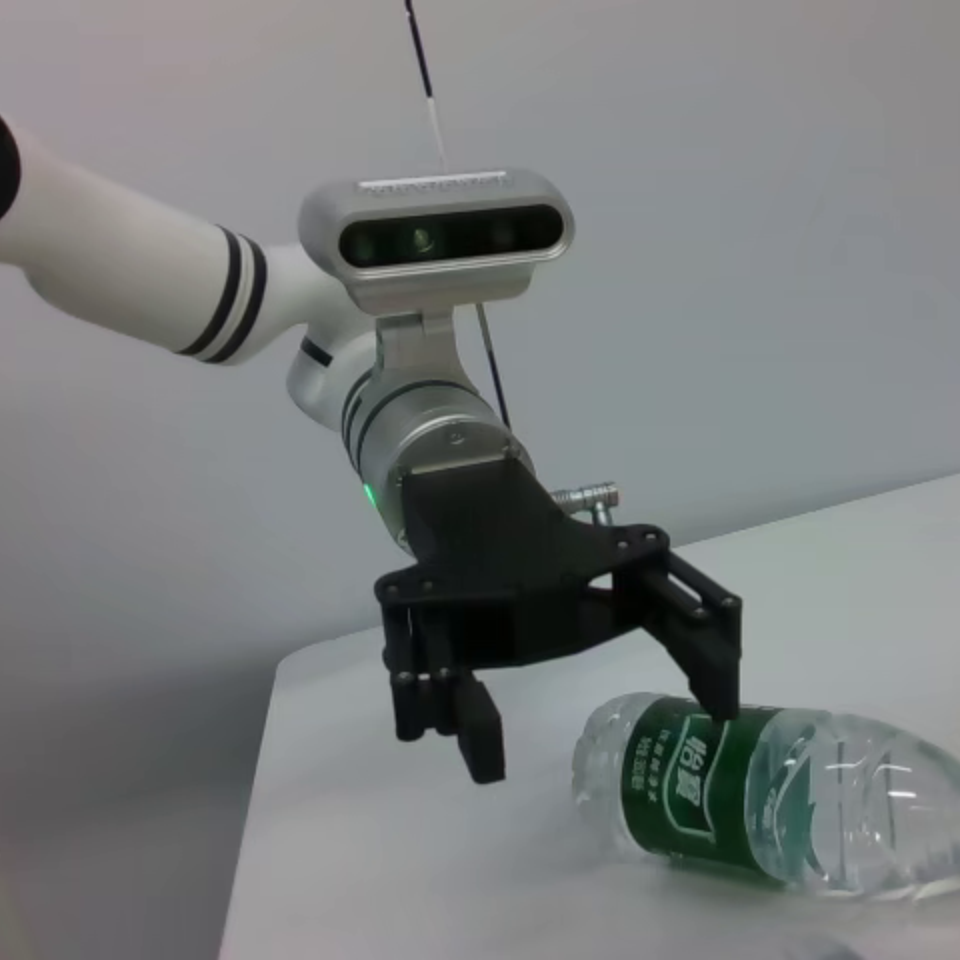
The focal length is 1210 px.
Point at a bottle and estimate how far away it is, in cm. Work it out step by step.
Pixel: (821, 801)
Edge pixels: (807, 891), (835, 714)
Apparent size = sqrt((835 - 807)**2 + (891 - 714)**2) = 179 px
Physical size ~ 6.0 cm
Distance from the camera = focal length * physical size / apparent size = 1210 * 6.0 / 179 = 40.6 cm
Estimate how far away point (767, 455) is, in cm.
89.9
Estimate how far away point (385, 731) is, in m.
0.652
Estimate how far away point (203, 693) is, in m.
0.866
